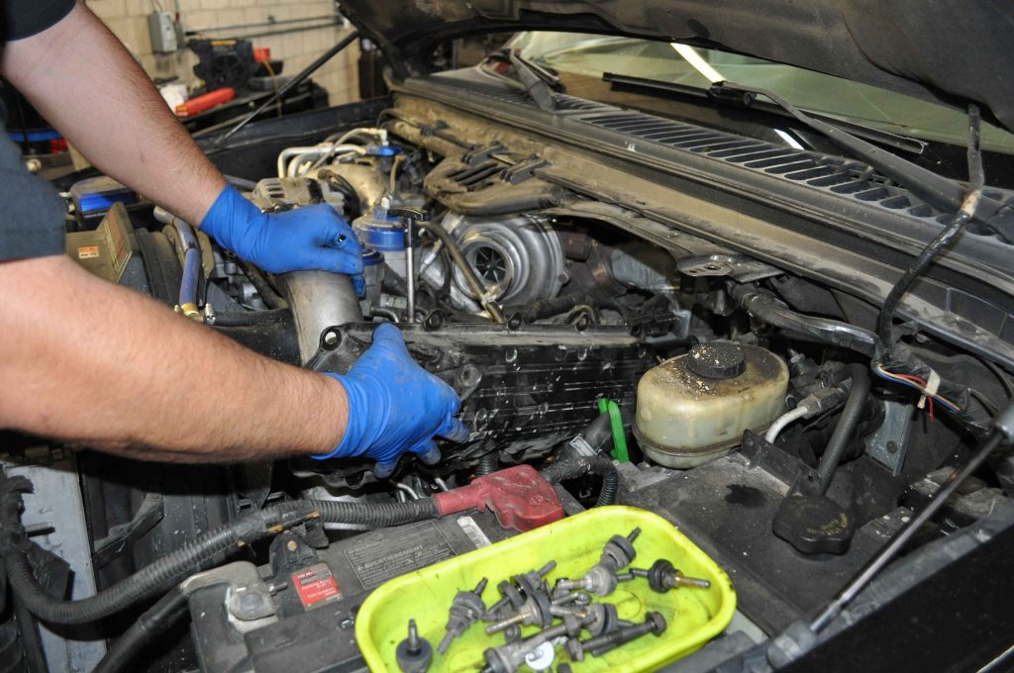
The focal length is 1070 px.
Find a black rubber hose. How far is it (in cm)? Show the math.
Pixel: (147, 574)
Edge pixels: (26, 604), (342, 504)
Apparent size = √((342 - 26)² + (604 - 504)²) = 331 px
Actual size ≈ 30.0 cm
Distance from the camera = focal length · actual size / apparent size = 1070 · 30.0 / 331 = 97.0 cm
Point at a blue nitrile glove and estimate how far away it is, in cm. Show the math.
Pixel: (284, 236)
Edge pixels: (205, 217), (361, 253)
Apparent size = √((361 - 205)² + (253 - 217)²) = 160 px
Actual size ≈ 20.7 cm
Distance from the camera = focal length · actual size / apparent size = 1070 · 20.7 / 160 = 138.4 cm
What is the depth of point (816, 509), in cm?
96.8
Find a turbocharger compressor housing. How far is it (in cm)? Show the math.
Pixel: (511, 257)
Edge pixels: (450, 229), (566, 276)
Apparent size = √((566 - 450)² + (276 - 229)²) = 125 px
Actual size ≈ 17.3 cm
Distance from the camera = focal length · actual size / apparent size = 1070 · 17.3 / 125 = 148.1 cm
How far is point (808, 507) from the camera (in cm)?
97.1
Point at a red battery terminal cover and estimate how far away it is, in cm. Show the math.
Pixel: (507, 498)
Edge pixels: (435, 495), (561, 504)
Apparent size = √((561 - 435)² + (504 - 495)²) = 126 px
Actual size ≈ 12.3 cm
Distance from the camera = focal length · actual size / apparent size = 1070 · 12.3 / 126 = 104.5 cm
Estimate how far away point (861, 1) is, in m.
1.05
